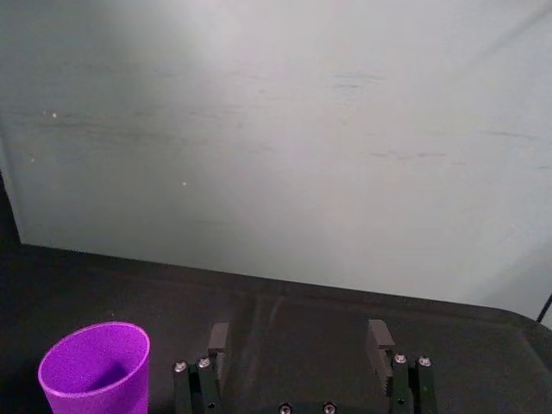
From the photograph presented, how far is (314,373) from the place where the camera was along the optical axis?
1.036 ft

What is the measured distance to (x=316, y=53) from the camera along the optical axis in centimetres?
63.2

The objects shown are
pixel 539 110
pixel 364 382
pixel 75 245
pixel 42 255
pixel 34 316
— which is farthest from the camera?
pixel 75 245

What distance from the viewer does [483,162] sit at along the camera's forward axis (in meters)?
0.636

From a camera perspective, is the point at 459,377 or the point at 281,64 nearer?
the point at 459,377

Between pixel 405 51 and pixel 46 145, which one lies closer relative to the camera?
pixel 405 51

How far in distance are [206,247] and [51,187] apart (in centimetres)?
42.1

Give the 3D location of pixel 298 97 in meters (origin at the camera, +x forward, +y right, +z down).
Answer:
(0.663, 0.046, -0.216)

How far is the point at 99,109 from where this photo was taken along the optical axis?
0.750m

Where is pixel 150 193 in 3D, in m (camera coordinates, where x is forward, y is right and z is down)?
(0.790, -0.291, -0.033)

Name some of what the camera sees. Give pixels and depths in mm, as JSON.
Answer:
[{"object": "cup", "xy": [95, 366], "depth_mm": 238}]

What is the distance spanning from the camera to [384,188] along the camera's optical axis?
68.7cm

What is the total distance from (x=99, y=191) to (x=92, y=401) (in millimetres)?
729

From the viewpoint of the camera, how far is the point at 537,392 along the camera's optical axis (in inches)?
12.11

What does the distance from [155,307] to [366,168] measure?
47.2 cm

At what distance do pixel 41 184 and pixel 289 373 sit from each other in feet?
2.704

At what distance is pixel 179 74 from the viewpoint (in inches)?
27.33

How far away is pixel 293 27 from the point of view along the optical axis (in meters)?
0.626
